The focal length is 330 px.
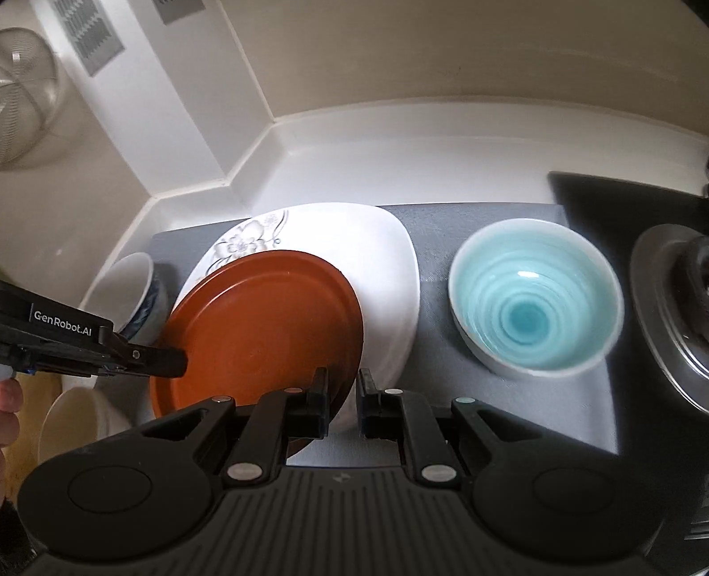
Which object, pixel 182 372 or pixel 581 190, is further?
pixel 581 190

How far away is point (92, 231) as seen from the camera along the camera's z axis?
1.012 ft

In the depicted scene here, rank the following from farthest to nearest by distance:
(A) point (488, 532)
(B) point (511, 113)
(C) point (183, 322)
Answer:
(B) point (511, 113), (C) point (183, 322), (A) point (488, 532)

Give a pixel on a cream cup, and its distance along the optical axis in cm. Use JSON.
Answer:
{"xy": [83, 421], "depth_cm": 22.4}

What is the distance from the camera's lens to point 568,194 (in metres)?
0.279

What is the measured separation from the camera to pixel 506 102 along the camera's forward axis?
12.76 inches

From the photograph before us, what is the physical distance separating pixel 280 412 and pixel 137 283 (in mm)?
308

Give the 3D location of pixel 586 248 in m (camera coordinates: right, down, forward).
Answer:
(0.165, -0.029, 0.193)

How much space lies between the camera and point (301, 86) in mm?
376

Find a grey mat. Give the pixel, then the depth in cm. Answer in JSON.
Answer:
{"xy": [443, 230], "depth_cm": 28.3}

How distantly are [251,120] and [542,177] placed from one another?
36.1cm

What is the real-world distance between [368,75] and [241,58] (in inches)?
6.61

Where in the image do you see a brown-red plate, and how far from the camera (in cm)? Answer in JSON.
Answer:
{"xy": [261, 337], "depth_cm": 18.6}

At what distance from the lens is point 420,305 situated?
245 millimetres

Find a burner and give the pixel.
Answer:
[674,310]

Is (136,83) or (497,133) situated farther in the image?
(497,133)

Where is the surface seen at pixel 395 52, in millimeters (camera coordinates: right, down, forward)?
(50, -276, 314)

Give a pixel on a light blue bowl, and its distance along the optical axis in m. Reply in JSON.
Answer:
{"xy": [534, 306], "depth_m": 0.218}

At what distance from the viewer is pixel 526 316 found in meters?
0.216

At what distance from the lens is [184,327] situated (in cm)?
20.0

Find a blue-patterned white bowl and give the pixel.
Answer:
(132, 297)

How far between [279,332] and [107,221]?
1.067 ft

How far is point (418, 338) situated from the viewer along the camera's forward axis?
229mm
